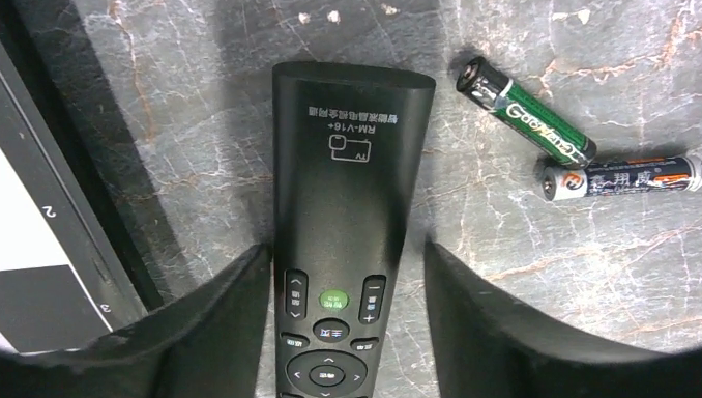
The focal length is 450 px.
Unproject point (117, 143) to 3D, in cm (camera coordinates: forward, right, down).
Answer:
(12.7, -6.7, -1.6)

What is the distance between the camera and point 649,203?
13.9 cm

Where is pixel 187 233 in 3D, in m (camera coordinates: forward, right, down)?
(0.146, -0.053, 0.011)

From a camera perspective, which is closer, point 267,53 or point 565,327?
point 565,327

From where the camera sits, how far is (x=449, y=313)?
110 mm

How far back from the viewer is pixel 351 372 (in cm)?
15.1

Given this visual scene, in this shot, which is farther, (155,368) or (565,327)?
(565,327)

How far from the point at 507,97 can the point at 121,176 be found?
4.37 inches

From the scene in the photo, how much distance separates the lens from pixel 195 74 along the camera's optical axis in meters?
0.116

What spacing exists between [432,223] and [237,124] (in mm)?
67

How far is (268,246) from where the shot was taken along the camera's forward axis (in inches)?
5.75

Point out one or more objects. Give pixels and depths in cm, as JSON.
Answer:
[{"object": "black remote control", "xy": [346, 208], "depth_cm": 11.9}]

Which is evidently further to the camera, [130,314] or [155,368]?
[130,314]

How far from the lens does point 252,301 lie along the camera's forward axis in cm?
12.0

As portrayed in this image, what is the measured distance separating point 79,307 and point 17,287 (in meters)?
0.018

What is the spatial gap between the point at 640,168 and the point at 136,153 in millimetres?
143

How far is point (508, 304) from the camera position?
3.72 inches

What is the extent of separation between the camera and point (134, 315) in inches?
5.38
